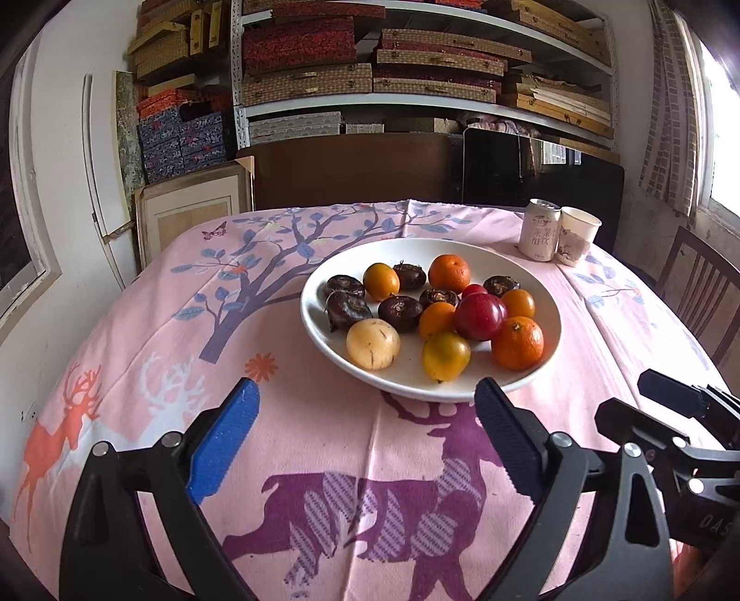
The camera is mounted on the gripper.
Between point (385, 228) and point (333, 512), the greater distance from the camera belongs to point (385, 228).
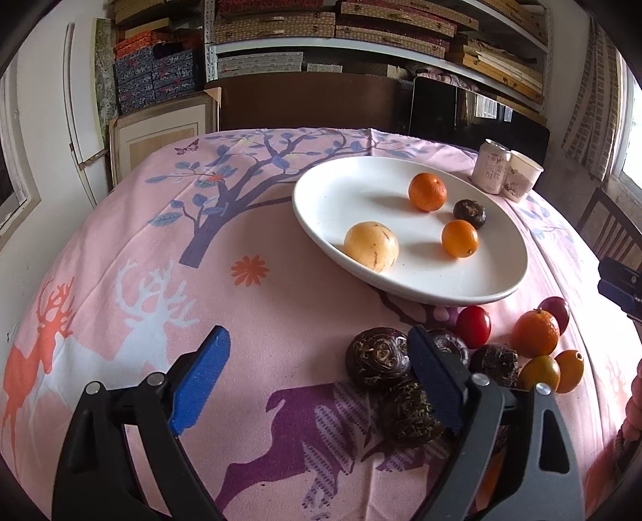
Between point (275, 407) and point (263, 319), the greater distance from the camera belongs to point (263, 319).
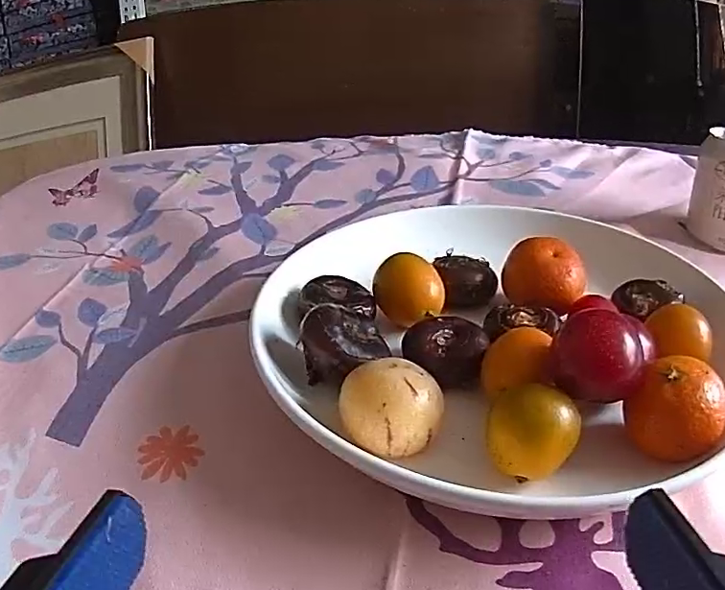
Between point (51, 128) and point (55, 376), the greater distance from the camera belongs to point (51, 128).
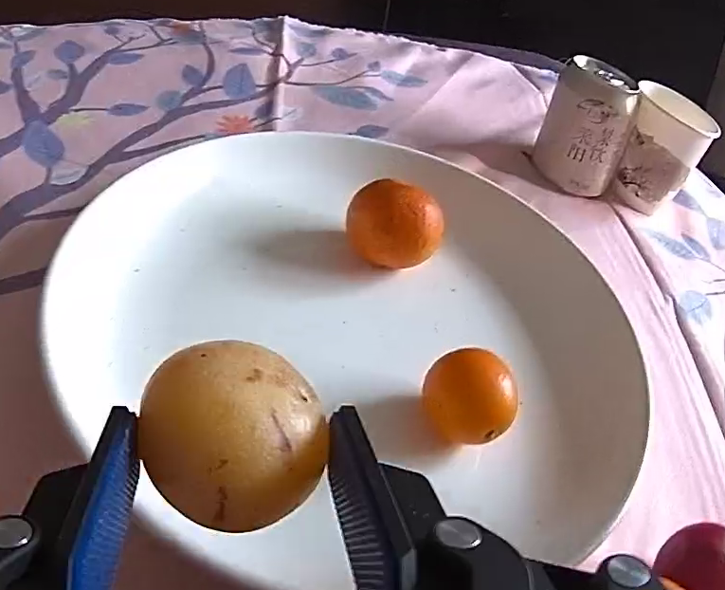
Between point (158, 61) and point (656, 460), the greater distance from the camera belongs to point (158, 61).
